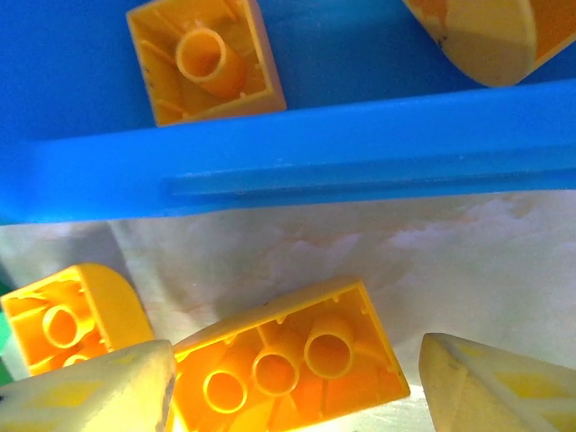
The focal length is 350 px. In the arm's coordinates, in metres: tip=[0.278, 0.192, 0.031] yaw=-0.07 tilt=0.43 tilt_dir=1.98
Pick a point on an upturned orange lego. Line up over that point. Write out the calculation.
Upturned orange lego: at (288, 364)
Where the gripper would land: (297, 353)
Gap right in the image ≈ -0.003 m
Gap up in the image ≈ -0.003 m
Image right, in the arm's axes = (cos(yaw), sin(yaw)) = (cos(-0.07), sin(-0.07)) = (0.998, -0.070)
Image up, in the arm's axes = (-sin(yaw), cos(yaw)) = (0.070, 0.998)
Move = gap right · image right + gap up · image up = -0.003 · (0.998, -0.070) + (-0.003) · (0.070, 0.998) = (-0.003, -0.003) m
New position = tip + move = (0.278, 0.192) + (-0.003, -0.003) = (0.275, 0.189) m
Length of the move = √((-0.003)² + (-0.003)²) = 0.004 m
Lined up before the move (within 0.02 m)? 0.004 < 0.02, so yes
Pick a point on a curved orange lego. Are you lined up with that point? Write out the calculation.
Curved orange lego: at (67, 315)
Where the gripper would land: (297, 353)
Gap right in the image ≈ -0.074 m
Gap up in the image ≈ 0.007 m
Image right, in the arm's axes = (cos(yaw), sin(yaw)) = (cos(-0.07), sin(-0.07)) = (0.998, -0.070)
Image up, in the arm's axes = (-sin(yaw), cos(yaw)) = (0.070, 0.998)
Move = gap right · image right + gap up · image up = -0.074 · (0.998, -0.070) + 0.007 · (0.070, 0.998) = (-0.073, 0.012) m
New position = tip + move = (0.278, 0.192) + (-0.073, 0.012) = (0.205, 0.204) m
Length of the move = √((-0.073)² + 0.012²) = 0.074 m
Lined up (within 0.02 m)? 0.074 ≥ 0.02, so no
